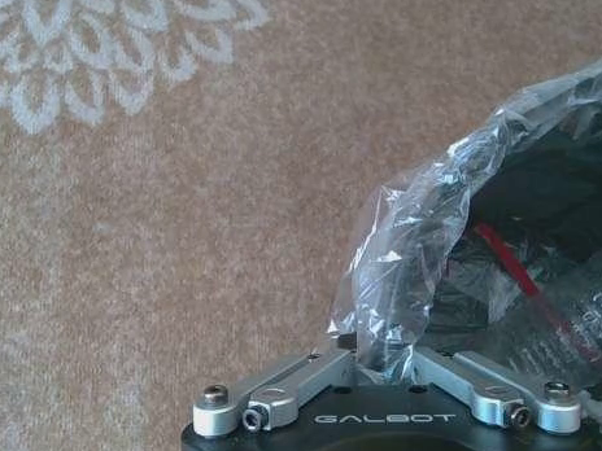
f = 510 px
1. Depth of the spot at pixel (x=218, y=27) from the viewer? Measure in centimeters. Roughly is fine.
51
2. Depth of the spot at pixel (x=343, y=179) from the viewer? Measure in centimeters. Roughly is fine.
47
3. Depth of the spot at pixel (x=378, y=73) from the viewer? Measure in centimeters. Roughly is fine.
51
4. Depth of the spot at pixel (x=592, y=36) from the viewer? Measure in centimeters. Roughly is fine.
54
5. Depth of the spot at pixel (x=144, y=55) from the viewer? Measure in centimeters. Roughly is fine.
49
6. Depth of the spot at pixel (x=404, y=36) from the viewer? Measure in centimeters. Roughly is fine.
52
